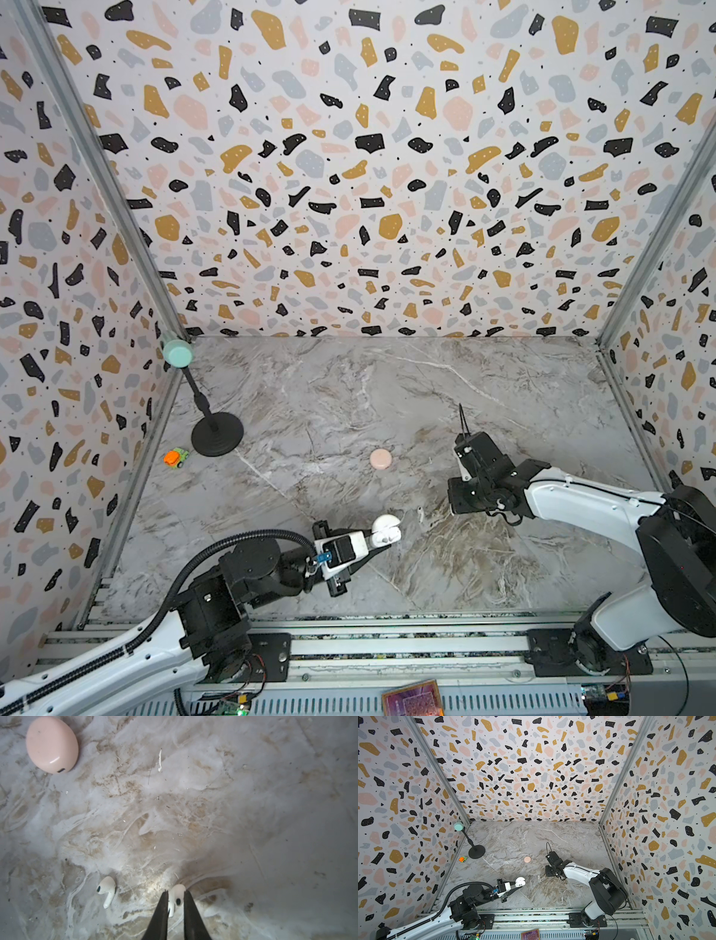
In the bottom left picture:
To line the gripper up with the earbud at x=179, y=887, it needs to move 0.003 meters right.
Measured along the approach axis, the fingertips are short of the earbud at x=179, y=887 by 0.018 meters.
